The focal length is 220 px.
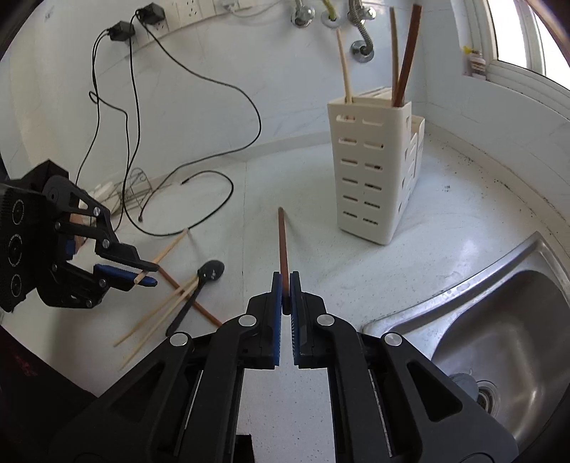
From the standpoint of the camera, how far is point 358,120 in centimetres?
17.9

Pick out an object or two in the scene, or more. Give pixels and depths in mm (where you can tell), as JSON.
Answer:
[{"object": "stainless steel sink", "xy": [499, 338]}, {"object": "white speckled countertop", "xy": [356, 285], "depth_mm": 226}, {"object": "slotted cream utensil holder", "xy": [370, 171], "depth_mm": 205}]

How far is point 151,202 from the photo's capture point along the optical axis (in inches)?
19.90

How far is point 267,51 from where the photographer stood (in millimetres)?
390

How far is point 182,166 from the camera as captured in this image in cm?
54.2

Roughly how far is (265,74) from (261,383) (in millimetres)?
566

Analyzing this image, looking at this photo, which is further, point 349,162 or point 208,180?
point 208,180

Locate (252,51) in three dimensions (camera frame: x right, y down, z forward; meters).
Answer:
(-0.070, -0.400, 0.386)

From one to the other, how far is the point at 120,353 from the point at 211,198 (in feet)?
1.113

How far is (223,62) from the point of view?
0.392 m

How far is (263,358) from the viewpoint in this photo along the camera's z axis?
0.067 meters

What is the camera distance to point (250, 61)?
40.0cm

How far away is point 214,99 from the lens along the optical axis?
450mm

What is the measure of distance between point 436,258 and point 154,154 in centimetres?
65.8

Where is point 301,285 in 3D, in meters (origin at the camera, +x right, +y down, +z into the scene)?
(0.021, 0.068, 0.241)

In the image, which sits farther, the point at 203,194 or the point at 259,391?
the point at 203,194

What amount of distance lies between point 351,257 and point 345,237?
0.035 metres

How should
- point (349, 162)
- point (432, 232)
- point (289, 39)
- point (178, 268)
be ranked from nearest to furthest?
point (349, 162)
point (432, 232)
point (178, 268)
point (289, 39)
